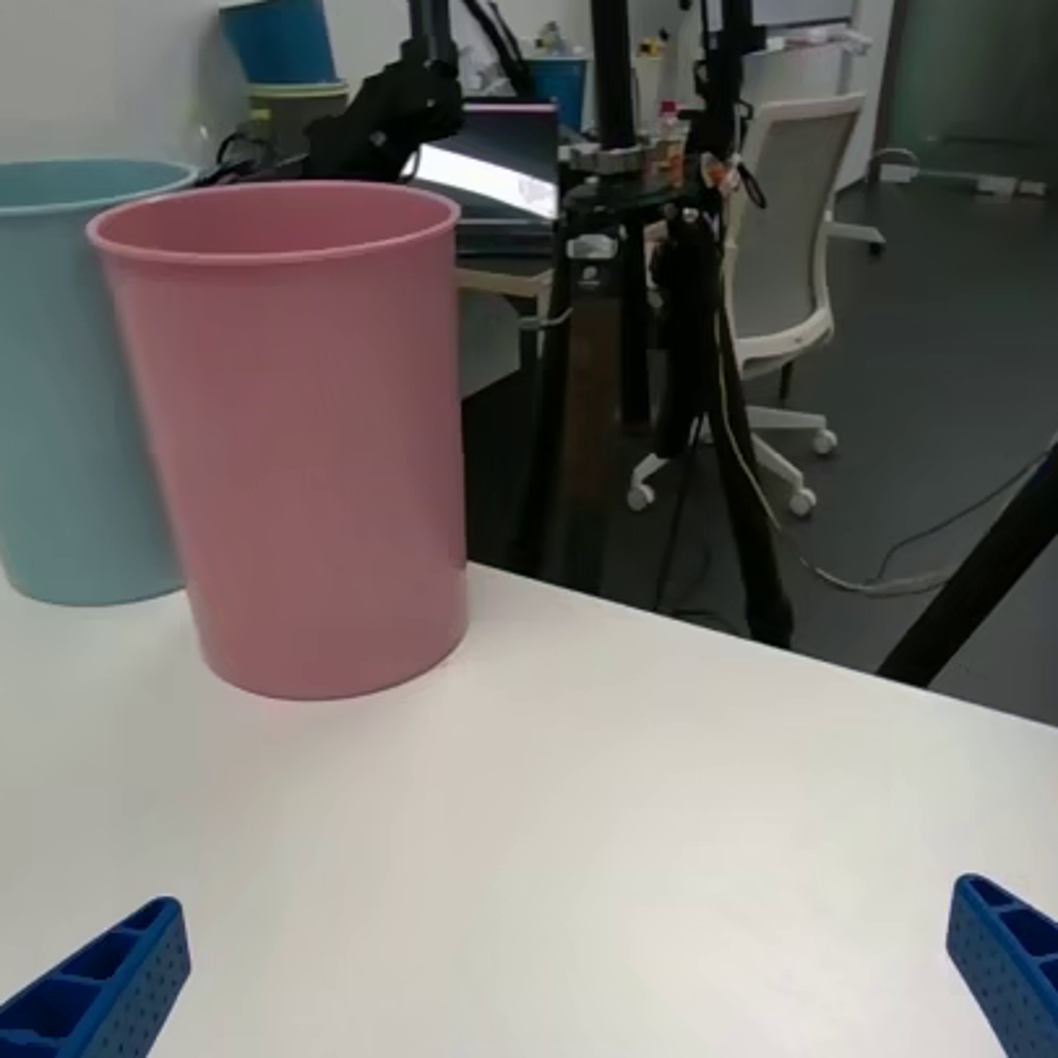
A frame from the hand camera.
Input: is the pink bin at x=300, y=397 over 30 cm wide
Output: No.
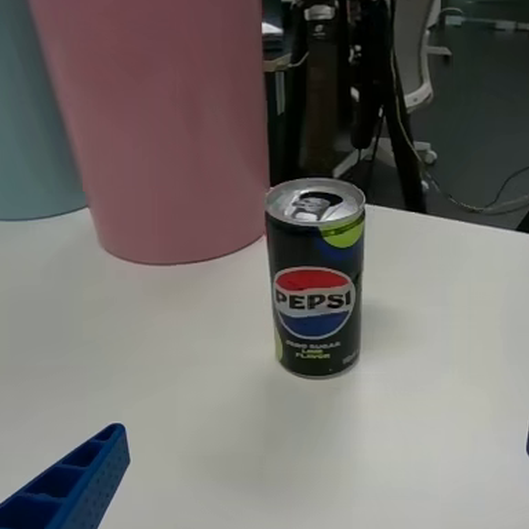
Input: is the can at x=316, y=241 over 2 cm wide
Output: Yes.
